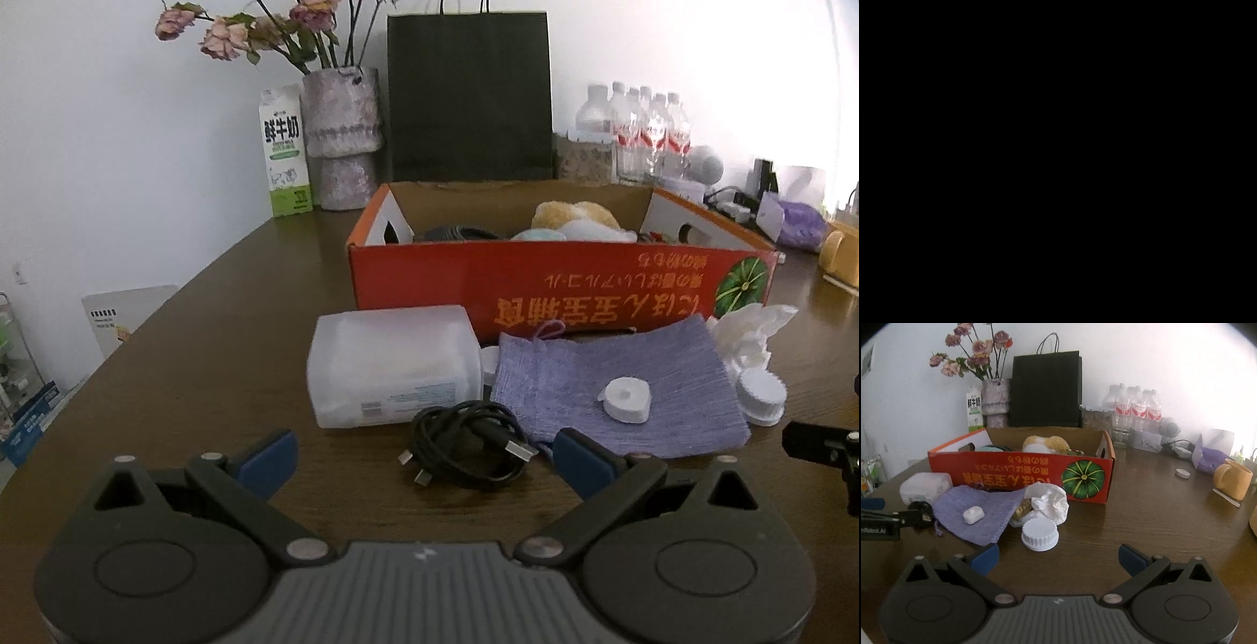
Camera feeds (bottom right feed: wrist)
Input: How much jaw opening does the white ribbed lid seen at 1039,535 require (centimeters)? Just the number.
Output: 4.0
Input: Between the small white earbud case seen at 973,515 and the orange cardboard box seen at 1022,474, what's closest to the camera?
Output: small white earbud case
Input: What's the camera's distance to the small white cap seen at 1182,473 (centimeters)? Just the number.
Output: 38.2
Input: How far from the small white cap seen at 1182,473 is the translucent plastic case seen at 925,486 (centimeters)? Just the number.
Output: 54.2
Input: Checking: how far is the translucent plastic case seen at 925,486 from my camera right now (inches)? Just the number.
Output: 9.3
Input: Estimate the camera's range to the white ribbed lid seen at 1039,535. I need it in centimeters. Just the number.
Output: 18.9
